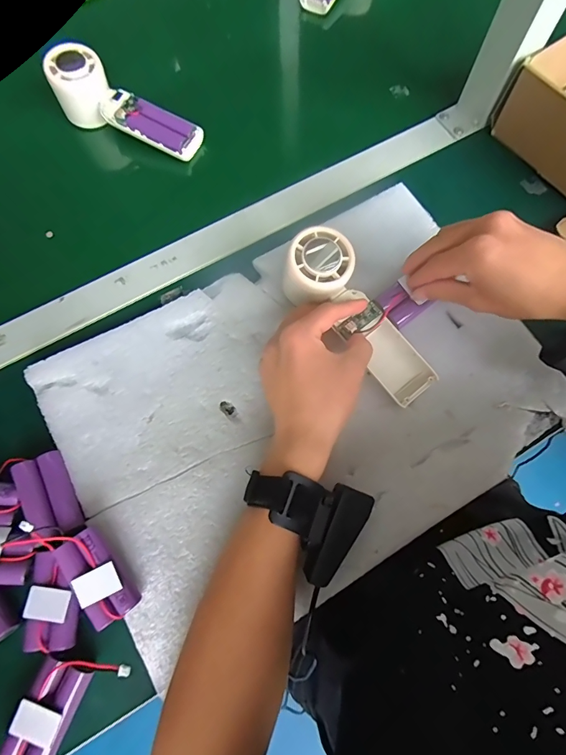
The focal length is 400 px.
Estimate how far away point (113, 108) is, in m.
0.410
